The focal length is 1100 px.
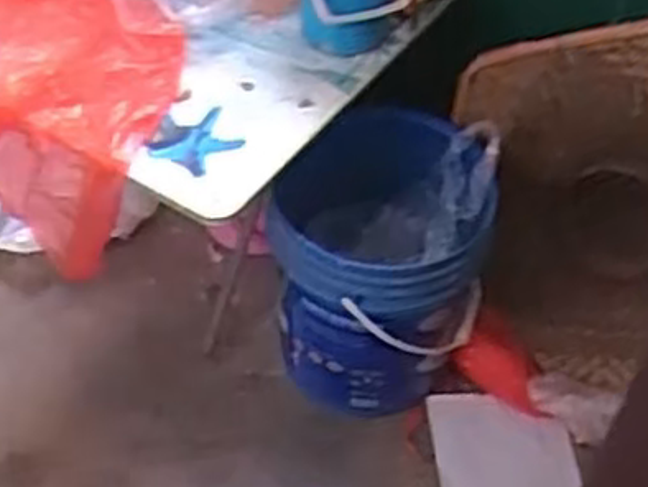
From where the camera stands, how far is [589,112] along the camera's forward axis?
5.495ft

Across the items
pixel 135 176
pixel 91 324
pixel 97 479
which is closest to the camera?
pixel 135 176

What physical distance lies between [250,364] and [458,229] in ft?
1.317

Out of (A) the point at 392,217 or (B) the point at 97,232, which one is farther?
(A) the point at 392,217

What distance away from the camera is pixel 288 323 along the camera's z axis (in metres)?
1.630

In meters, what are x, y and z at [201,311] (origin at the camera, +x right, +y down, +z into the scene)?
(-0.209, 0.117, 1.865)

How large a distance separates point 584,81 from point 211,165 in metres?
0.603

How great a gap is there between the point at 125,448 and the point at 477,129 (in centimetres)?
73.4

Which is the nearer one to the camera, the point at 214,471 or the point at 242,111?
the point at 242,111

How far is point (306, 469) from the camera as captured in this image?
1686 mm

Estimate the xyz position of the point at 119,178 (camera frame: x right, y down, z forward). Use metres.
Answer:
(-0.262, -0.082, 1.404)

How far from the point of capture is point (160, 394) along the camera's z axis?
176.3 centimetres

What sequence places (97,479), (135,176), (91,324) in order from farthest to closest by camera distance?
1. (91,324)
2. (97,479)
3. (135,176)

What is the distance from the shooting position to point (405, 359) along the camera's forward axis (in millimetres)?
1664

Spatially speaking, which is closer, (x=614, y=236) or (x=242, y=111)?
(x=242, y=111)

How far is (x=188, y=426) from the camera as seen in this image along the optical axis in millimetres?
1723

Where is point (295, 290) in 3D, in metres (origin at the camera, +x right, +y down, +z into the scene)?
(-0.042, 0.068, 1.570)

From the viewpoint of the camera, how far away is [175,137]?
1426 mm

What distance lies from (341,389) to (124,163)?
533mm

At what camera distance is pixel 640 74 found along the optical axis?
160.0 cm

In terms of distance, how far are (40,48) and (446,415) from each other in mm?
825

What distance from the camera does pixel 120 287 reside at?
195.8 centimetres

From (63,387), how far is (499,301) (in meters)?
0.743
